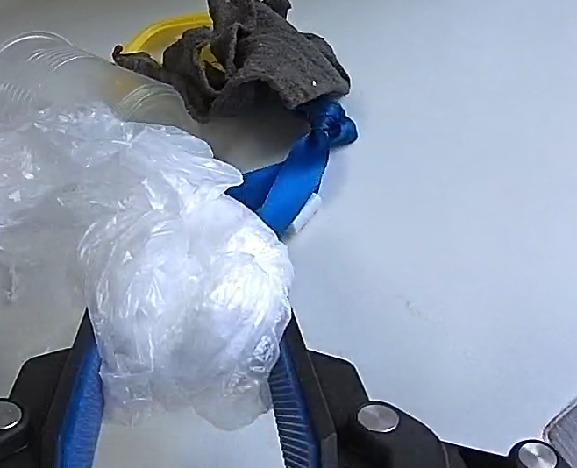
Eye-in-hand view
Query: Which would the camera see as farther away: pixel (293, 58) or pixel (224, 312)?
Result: pixel (293, 58)
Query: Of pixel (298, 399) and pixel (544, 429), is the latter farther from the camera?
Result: yes
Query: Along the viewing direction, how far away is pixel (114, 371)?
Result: around 10.2 cm
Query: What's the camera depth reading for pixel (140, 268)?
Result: around 11.0 cm
